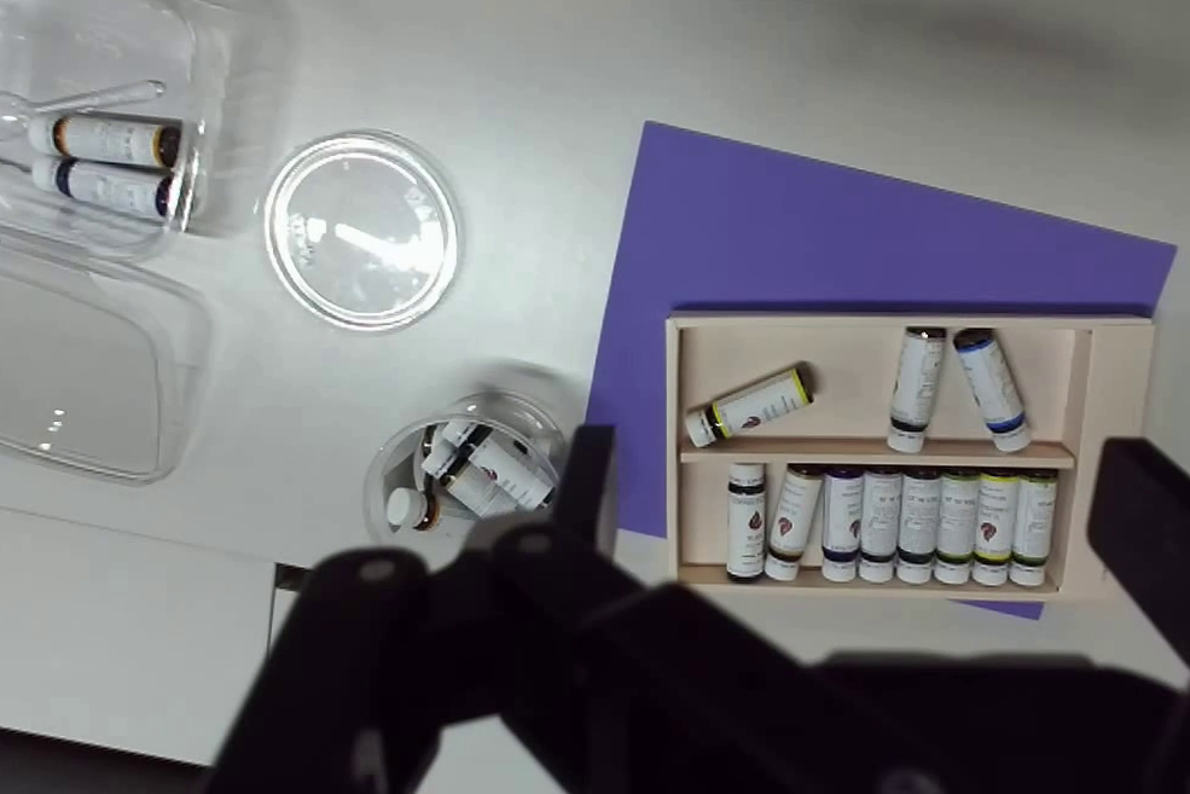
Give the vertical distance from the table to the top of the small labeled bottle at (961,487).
about 2.5cm

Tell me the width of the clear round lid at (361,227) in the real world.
about 11.7cm

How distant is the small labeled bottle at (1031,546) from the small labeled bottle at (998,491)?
about 4.5cm

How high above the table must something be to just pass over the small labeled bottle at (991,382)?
about 2.4cm

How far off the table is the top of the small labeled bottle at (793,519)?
about 2.4cm

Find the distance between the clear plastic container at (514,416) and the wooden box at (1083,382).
about 35.4cm

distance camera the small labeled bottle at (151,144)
about 51.1cm

